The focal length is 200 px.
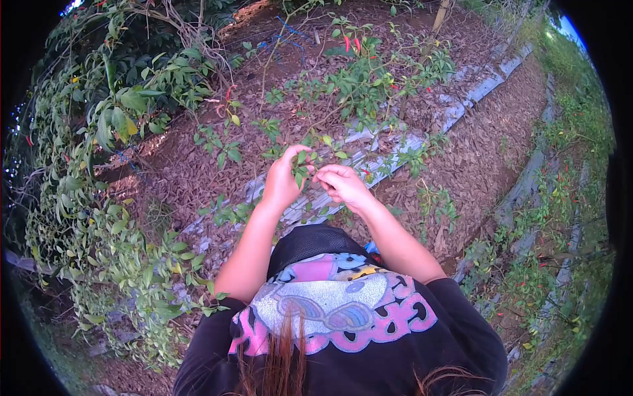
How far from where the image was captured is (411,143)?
134.8cm

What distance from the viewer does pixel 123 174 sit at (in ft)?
5.74

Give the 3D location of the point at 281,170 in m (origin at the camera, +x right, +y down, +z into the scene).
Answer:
(-0.057, -0.051, 0.356)

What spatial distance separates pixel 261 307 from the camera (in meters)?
0.22

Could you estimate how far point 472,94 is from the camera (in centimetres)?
139.5

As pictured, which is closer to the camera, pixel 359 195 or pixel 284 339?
pixel 284 339

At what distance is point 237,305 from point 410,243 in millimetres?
327

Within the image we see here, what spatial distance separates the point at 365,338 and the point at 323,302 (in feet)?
0.27

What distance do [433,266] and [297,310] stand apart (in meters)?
0.27

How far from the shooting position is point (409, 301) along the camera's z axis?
0.670 feet

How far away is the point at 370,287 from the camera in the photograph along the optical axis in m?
0.24

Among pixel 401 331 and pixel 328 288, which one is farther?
pixel 328 288

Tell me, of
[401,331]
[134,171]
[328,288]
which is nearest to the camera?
[401,331]

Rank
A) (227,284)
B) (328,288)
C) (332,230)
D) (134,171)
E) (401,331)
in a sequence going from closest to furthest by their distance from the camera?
(401,331) → (328,288) → (227,284) → (332,230) → (134,171)

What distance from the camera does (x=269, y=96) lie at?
5.377ft

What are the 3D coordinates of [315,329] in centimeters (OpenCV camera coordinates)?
(0.2, 14.1, 18.7)

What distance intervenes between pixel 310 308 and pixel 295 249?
0.20 meters

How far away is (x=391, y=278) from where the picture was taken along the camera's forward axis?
9.77 inches

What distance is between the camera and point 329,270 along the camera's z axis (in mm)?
339

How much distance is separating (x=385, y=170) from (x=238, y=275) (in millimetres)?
1216

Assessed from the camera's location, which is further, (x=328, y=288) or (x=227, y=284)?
(x=227, y=284)

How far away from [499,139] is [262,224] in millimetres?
2296

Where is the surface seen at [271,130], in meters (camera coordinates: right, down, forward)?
(-0.102, -0.165, 0.461)
